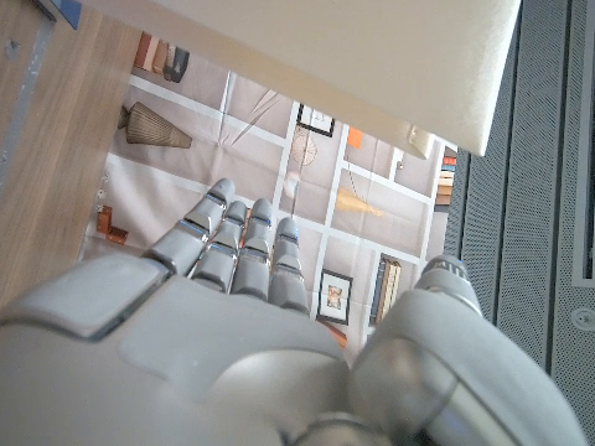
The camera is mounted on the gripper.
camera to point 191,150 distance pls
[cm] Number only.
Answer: 54.8
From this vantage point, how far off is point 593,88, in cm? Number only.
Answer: 121.4
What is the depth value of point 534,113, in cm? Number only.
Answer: 137.6
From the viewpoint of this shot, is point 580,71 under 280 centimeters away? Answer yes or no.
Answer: yes
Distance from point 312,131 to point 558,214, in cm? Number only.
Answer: 114.6
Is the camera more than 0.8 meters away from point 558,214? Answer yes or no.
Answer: yes
